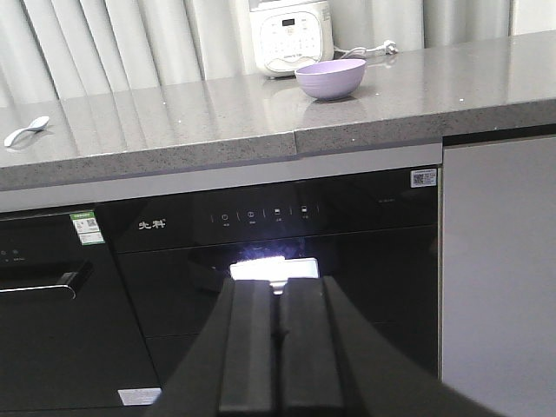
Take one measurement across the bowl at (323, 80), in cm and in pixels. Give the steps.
Actual size: about 11.5 cm
Edge pixels: (299, 84), (362, 76)
Size in pixels = sqrt((362 - 299)^2 + (84 - 76)^2) = 64 px
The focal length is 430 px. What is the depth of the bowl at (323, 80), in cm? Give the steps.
Depth = focal length * actual size / size in pixels = 430 * 11.5 / 64 = 77.3 cm
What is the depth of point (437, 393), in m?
0.068
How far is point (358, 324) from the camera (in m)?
0.090
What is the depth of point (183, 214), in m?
0.773
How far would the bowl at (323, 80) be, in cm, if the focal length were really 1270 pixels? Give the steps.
Depth = focal length * actual size / size in pixels = 1270 * 11.5 / 64 = 228.2 cm
